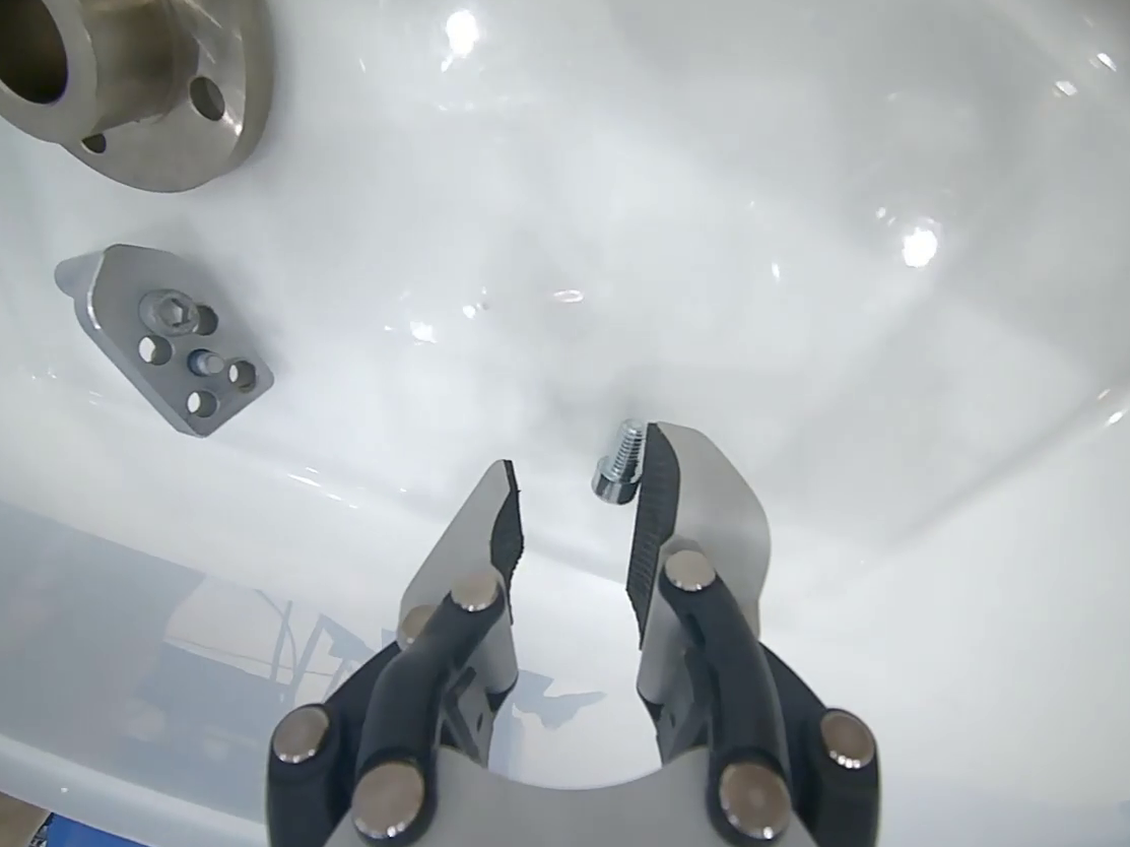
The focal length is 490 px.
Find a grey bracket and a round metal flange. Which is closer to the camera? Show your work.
Grey bracket: at (146, 310), depth ≈ 10.8 cm
Round metal flange: at (115, 30), depth ≈ 6.5 cm
Depths: 6.5 < 10.8
Answer: round metal flange
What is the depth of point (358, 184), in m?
0.099
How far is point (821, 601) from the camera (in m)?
0.182
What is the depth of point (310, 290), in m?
0.119
